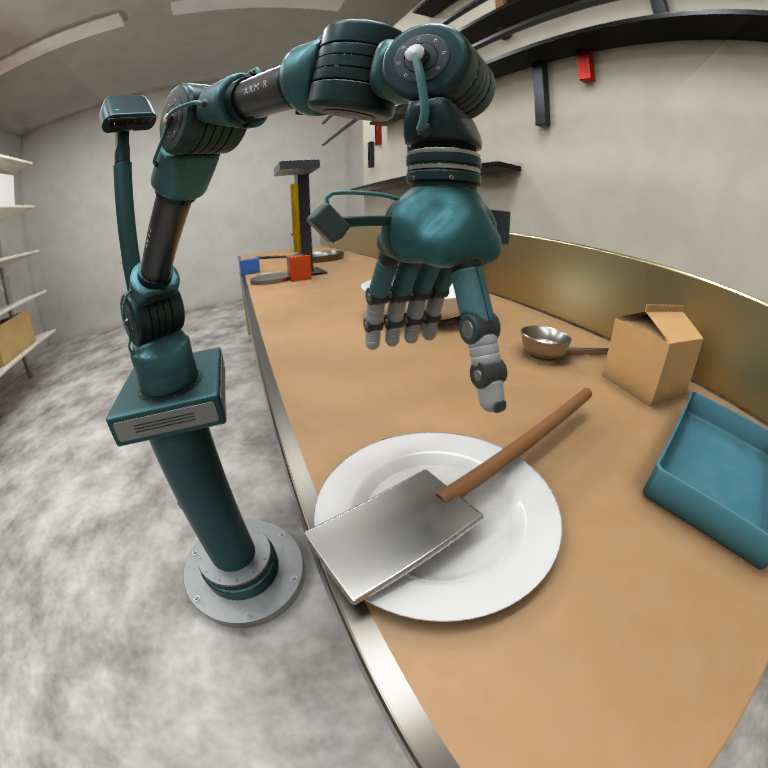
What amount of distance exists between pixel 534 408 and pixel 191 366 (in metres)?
0.720

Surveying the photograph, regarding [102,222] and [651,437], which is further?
[102,222]

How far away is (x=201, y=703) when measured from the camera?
0.611 meters

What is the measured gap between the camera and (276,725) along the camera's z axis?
597 millimetres

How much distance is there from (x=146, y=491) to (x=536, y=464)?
1799 millimetres

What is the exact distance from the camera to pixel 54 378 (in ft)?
8.689

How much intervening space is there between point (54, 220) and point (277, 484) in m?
5.686

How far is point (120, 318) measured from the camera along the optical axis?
14.128 ft

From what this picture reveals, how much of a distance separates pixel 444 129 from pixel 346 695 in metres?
1.215

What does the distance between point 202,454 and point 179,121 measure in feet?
2.395

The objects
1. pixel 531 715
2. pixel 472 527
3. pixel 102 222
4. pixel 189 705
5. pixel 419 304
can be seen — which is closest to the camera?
pixel 531 715

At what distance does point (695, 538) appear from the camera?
25.8 cm

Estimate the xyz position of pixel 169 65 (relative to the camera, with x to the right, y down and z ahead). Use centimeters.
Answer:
(-279.5, -415.1, 244.2)

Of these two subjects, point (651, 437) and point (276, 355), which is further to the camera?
point (276, 355)

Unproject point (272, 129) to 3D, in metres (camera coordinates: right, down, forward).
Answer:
(-1.713, -3.910, 4.079)

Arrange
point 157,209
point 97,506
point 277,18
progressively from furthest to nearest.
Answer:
point 277,18 > point 97,506 > point 157,209

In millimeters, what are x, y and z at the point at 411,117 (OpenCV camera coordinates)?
(20, -189, 193)

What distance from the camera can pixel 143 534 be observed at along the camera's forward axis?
46.40 inches

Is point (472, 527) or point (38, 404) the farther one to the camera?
point (38, 404)

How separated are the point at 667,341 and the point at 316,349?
0.722 m

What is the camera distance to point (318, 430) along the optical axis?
48.8 cm

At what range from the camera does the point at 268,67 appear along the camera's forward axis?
3296mm

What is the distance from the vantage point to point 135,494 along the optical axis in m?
1.387
